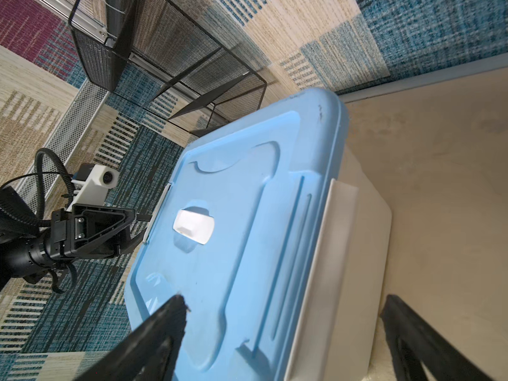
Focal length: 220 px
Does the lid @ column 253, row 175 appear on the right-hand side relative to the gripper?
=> no
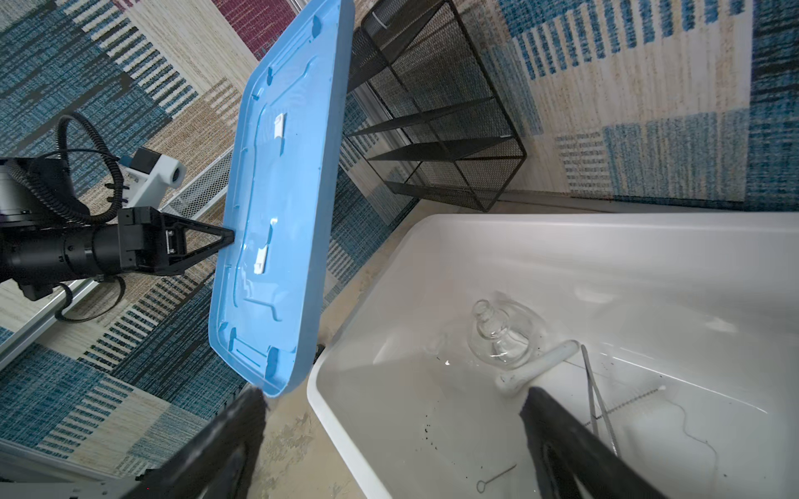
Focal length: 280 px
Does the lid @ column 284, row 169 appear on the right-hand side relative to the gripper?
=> no
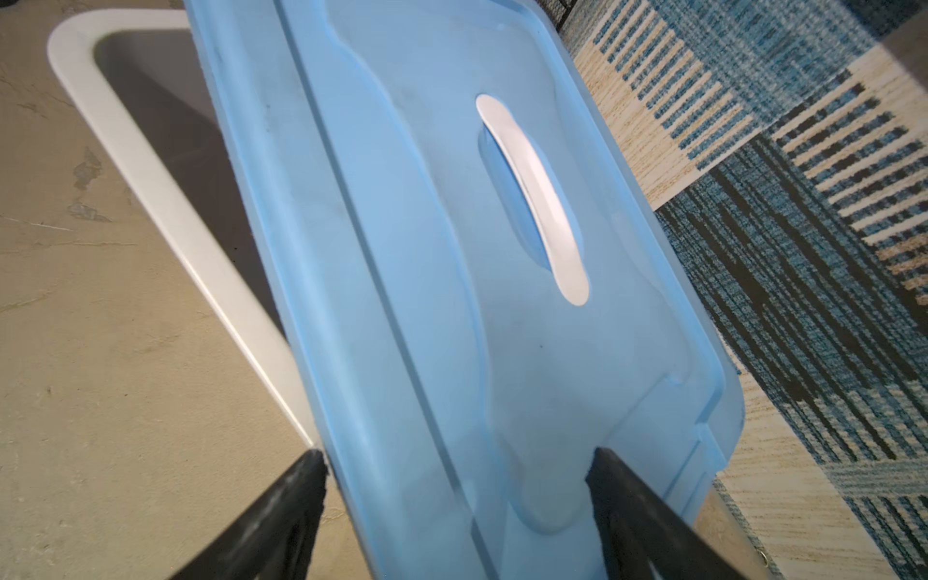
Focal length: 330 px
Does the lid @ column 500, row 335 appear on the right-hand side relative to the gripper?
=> yes
